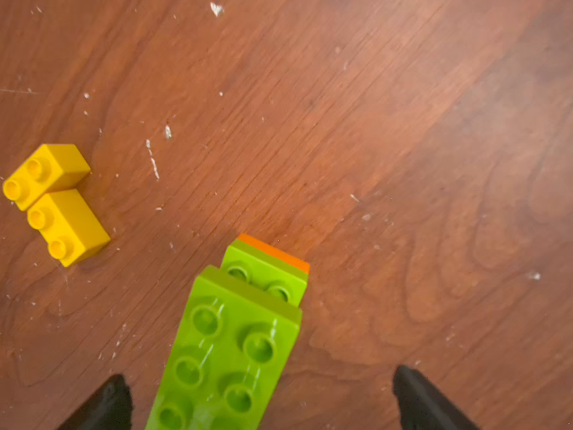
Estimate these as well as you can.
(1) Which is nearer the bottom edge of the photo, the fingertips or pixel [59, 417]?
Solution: Pixel [59, 417] is nearer the bottom of the photo than the fingertips.
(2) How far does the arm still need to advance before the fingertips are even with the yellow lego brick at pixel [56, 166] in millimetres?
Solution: Moving straight along its axis, the tool tip reaches the level of the yellow lego brick at pixel [56, 166] after 82 mm.
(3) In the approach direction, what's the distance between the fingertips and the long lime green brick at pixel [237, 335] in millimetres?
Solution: To be level with the long lime green brick at pixel [237, 335], the gripper must still advance 9 mm.
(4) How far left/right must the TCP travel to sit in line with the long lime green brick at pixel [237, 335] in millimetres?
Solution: Lining my fingers up with the long lime green brick at pixel [237, 335] takes a sideways move of 9 mm left.
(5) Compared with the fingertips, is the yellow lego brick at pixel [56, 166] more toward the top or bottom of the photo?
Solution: The yellow lego brick at pixel [56, 166] is nearer the top of the photo than the fingertips.
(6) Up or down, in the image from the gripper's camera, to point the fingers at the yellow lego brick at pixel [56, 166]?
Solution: In the gripper's camera frame, the direction toward the yellow lego brick at pixel [56, 166] is up.
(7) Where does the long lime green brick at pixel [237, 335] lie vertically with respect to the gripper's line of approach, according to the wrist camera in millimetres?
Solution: Seen from the wrist camera, the long lime green brick at pixel [237, 335] sits off the gripper axis vertically, at 8 mm up.
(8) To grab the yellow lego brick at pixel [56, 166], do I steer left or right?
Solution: To reach the yellow lego brick at pixel [56, 166], the hand has to go left.
